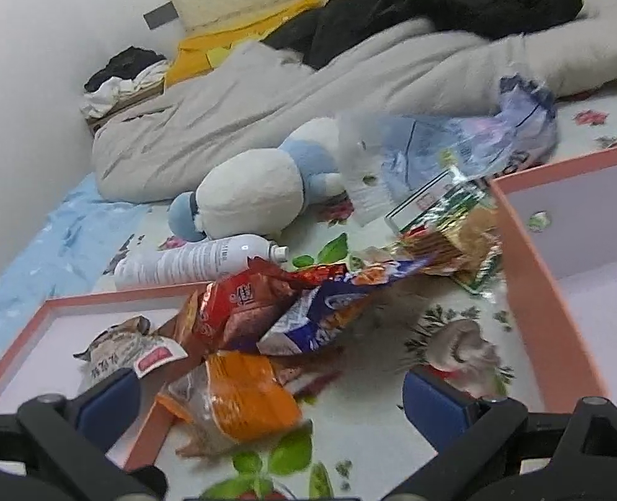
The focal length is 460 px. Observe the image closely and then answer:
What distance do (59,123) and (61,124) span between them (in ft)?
0.052

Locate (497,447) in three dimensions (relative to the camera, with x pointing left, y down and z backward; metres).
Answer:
(-0.034, 0.034, -0.071)

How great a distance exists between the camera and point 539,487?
5.6 centimetres

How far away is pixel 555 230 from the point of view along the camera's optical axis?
1.149ft

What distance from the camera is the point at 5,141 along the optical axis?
1.376m

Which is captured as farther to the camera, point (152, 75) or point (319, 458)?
point (152, 75)

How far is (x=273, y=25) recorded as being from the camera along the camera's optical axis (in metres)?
1.622

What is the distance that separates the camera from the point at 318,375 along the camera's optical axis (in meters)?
0.381

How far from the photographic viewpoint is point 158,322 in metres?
0.527

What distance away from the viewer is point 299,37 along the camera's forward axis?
3.523ft

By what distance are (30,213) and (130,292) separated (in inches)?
48.39

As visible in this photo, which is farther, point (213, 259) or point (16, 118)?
point (16, 118)

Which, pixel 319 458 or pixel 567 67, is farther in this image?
pixel 567 67

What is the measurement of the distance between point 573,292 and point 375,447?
219mm

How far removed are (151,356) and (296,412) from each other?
0.151 m

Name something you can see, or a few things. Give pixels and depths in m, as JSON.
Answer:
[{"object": "orange bag", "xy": [245, 388], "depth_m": 0.353}]

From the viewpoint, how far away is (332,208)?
59.9 centimetres

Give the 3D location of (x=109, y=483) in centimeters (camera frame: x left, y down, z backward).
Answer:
(2.9, 3.5, -5.8)
